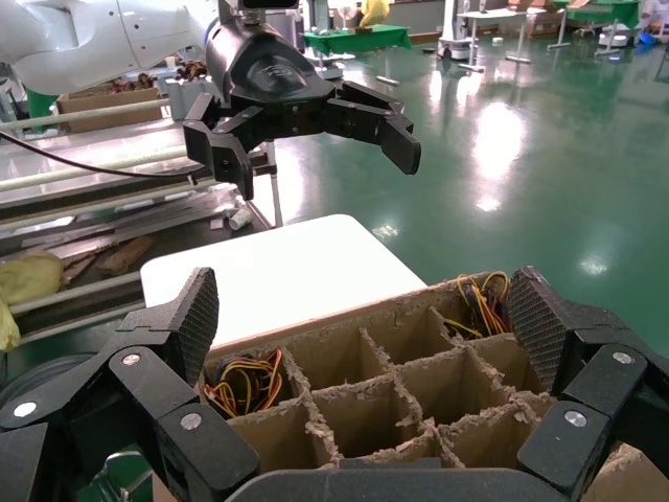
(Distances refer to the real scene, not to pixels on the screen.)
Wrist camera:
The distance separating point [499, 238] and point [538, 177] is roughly 0.9 meters.
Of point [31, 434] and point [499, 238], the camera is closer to point [31, 434].
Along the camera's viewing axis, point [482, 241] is 2.5 meters out.
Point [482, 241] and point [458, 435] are 2.2 meters apart.
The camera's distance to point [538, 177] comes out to 3.2 meters.
